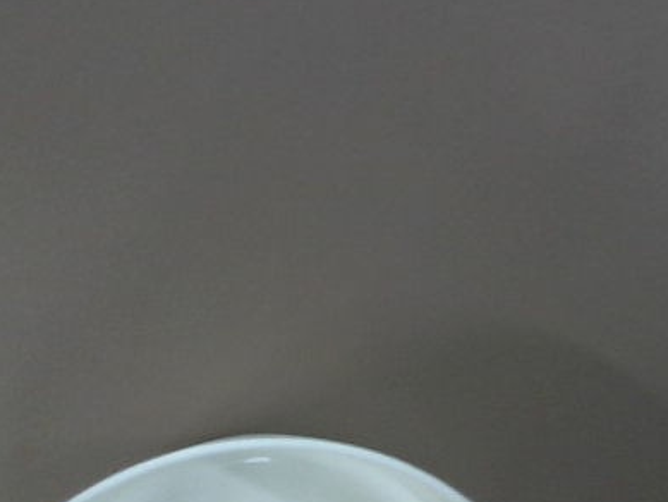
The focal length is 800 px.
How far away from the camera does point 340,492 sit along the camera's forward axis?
17.3cm

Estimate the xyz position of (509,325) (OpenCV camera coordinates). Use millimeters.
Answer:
(40, 17, 180)

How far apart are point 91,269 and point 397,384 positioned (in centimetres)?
7.0

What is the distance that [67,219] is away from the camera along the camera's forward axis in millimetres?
170

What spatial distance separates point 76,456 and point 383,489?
6.6cm

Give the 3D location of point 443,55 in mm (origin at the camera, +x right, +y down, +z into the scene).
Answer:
(24, -43, 176)

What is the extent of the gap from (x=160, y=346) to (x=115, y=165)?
3.9 centimetres

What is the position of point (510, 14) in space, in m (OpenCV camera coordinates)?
(0.039, -0.052, 0.177)

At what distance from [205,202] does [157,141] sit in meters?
0.02

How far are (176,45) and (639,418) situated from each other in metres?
0.13

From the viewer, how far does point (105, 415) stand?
0.567 ft

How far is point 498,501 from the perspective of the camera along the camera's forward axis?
18.1 cm

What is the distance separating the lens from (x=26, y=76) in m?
0.17

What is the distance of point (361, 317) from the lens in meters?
0.18

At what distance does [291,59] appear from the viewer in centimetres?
17.3

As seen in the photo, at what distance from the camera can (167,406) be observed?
6.85 inches

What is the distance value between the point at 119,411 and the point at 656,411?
123mm

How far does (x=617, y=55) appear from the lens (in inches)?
7.09
